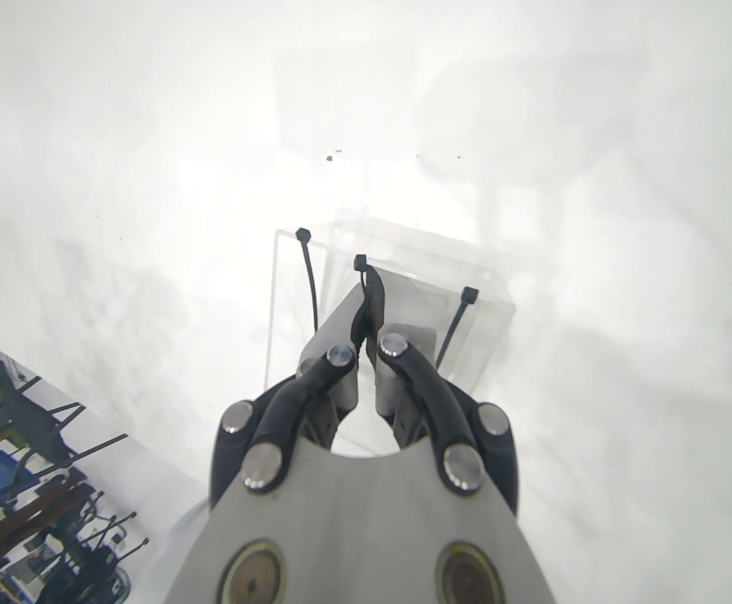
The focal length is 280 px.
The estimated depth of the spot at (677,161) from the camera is 8 centimetres.
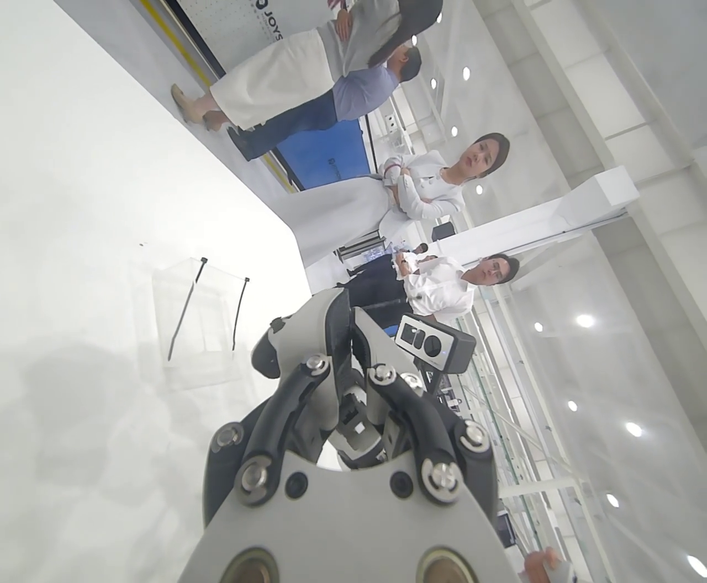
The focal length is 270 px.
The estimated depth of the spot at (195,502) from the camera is 22 centimetres.
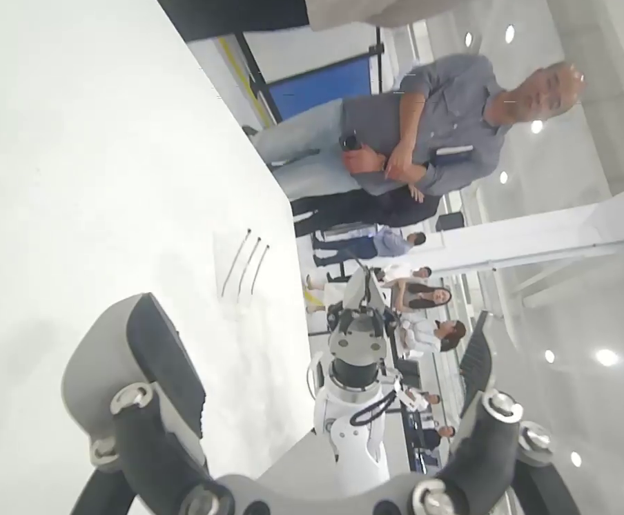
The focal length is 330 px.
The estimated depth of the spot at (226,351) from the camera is 43 centimetres.
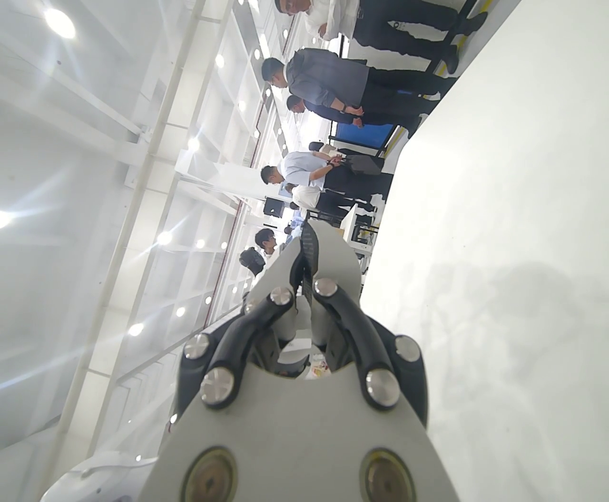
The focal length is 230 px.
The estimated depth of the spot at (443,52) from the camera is 172 centimetres.
